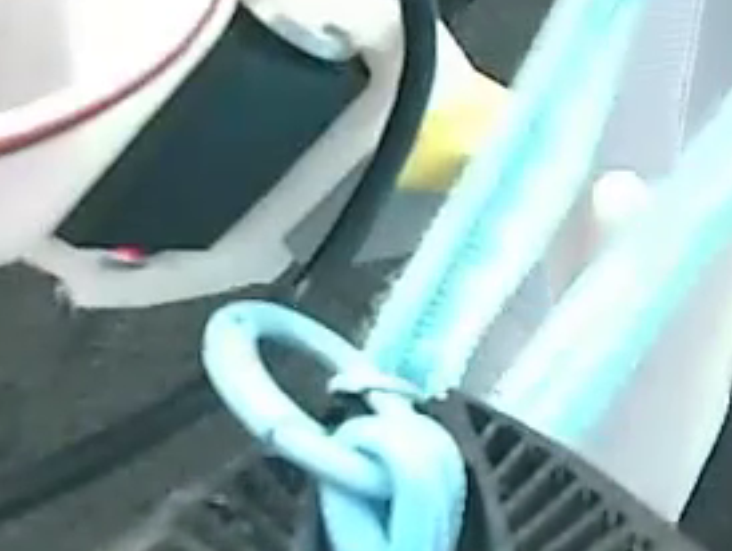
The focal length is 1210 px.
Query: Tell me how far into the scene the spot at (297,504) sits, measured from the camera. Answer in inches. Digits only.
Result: 4.3
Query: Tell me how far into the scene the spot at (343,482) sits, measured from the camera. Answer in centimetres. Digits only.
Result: 11.3
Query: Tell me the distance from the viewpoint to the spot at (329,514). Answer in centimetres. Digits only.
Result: 11.4
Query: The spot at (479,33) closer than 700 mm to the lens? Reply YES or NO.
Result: YES
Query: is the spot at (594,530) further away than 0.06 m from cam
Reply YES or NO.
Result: YES
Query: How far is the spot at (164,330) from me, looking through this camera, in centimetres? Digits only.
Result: 34.0
